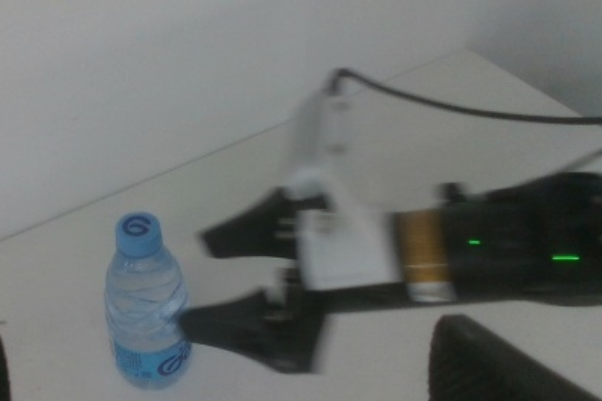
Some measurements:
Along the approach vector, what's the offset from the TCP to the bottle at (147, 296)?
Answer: 32.4 centimeters
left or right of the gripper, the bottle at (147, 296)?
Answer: left
